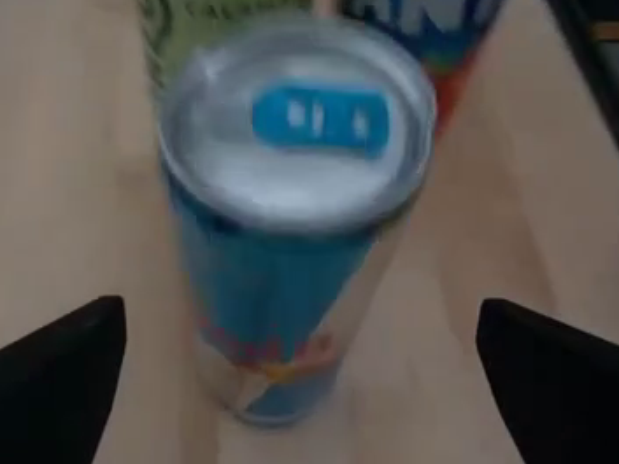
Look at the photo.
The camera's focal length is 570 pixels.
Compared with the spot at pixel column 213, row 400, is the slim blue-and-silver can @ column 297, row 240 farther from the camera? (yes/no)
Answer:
no
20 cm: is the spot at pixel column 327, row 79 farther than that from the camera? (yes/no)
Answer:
no
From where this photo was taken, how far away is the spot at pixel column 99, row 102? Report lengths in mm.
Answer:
277 mm
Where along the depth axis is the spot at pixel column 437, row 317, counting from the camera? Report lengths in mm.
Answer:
234 mm
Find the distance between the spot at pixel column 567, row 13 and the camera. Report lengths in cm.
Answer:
34.5 cm
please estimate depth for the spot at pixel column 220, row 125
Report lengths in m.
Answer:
0.103 m
